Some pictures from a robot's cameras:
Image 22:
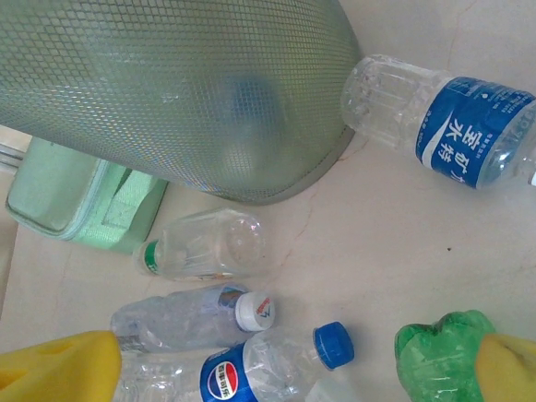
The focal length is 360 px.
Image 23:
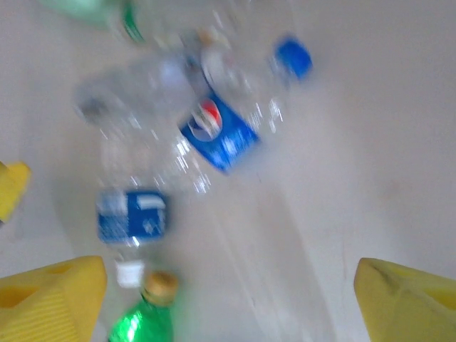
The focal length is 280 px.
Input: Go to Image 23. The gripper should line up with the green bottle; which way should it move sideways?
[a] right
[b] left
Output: b
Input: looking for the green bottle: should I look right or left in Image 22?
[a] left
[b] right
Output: b
